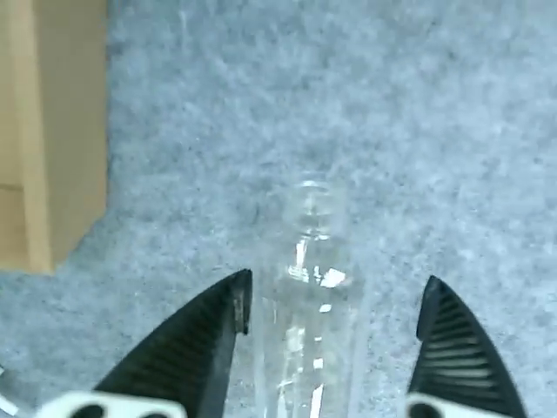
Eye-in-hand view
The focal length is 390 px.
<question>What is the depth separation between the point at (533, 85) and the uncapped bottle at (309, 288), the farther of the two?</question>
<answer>0.027 meters</answer>
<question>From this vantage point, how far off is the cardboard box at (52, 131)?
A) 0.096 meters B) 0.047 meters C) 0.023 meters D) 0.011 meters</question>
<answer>A)</answer>
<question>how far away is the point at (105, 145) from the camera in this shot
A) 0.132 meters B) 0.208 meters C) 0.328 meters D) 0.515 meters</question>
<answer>A)</answer>
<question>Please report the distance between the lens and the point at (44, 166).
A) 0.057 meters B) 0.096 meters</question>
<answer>B)</answer>
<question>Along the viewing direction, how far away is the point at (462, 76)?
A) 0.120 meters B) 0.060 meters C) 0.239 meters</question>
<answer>A)</answer>
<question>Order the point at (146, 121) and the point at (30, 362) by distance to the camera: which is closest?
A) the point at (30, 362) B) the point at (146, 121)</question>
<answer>B)</answer>
